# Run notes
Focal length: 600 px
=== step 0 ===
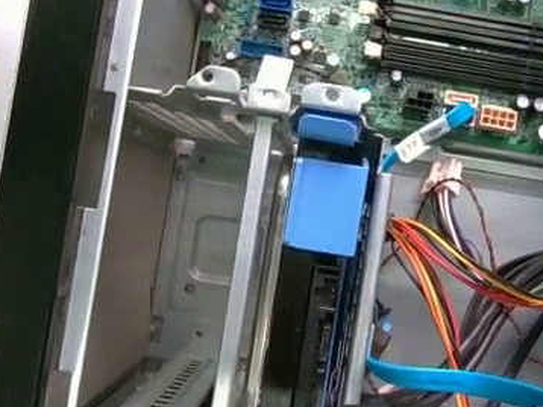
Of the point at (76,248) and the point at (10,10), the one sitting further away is the point at (10,10).
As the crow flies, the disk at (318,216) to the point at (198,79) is 52 mm.
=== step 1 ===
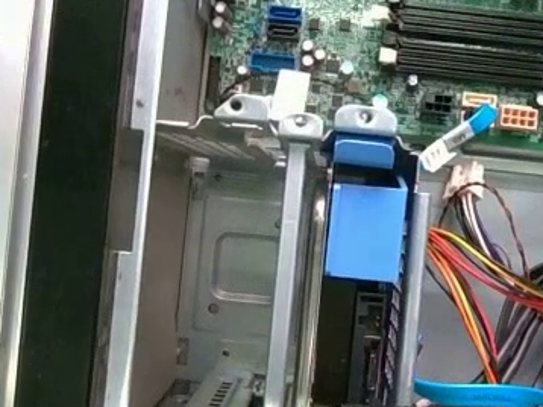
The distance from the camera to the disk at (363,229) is 167 mm.
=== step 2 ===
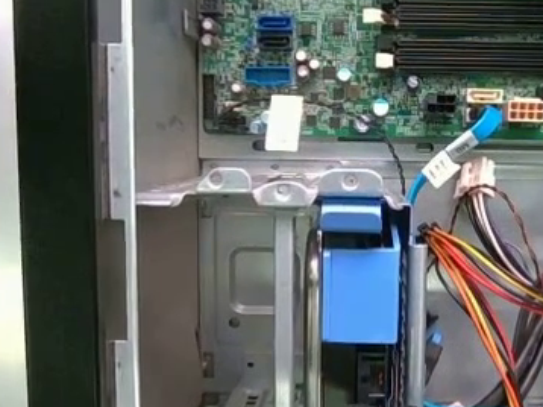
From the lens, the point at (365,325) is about 164 mm away.
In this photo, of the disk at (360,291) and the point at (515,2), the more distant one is the point at (515,2).
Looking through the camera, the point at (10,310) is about 351 mm away.
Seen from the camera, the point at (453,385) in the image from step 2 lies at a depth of 316 mm.
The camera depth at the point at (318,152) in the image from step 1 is 174 mm.
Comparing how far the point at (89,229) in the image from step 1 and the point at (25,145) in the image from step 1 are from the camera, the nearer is the point at (89,229) in the image from step 1.
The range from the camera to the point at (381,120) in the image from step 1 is 164 mm.
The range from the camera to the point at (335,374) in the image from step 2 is 171 mm.
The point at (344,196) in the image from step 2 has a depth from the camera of 161 mm.
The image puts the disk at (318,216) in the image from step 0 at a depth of 174 mm.
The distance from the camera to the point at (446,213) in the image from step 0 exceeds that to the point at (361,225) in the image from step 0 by 115 mm.
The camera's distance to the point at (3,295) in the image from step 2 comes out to 350 mm.
